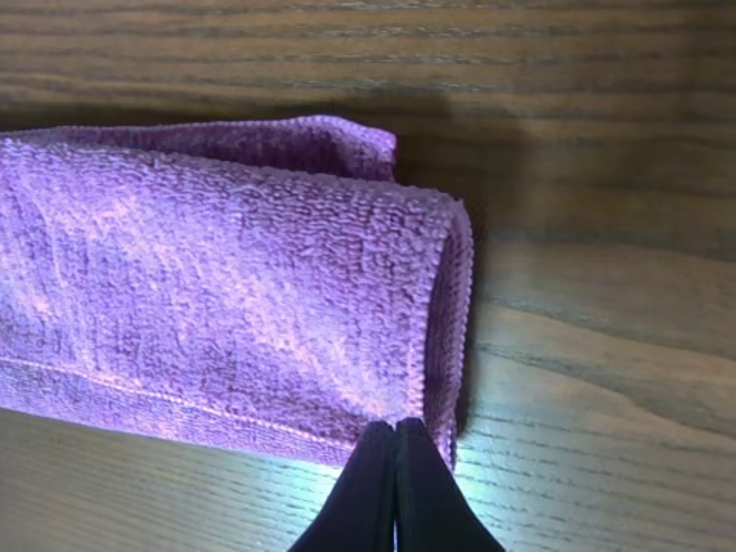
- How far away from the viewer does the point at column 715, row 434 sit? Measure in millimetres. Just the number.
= 128
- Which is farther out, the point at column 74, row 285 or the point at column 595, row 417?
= point at column 74, row 285
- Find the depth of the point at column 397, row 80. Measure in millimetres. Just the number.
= 137
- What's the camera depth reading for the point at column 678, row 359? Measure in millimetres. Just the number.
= 127
